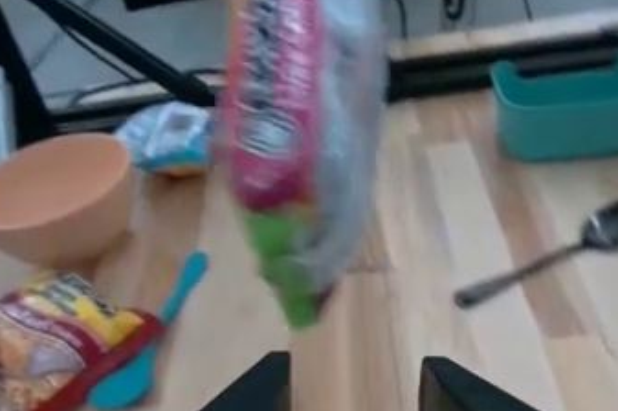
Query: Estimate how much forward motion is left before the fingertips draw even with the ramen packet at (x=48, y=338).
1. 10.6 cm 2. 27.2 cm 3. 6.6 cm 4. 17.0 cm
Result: 2.
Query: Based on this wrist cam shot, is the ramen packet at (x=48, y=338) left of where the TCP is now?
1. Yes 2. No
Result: 1.
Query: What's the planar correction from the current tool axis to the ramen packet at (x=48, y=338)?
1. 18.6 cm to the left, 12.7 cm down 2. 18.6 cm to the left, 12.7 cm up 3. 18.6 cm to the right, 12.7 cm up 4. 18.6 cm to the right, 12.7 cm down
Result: 1.
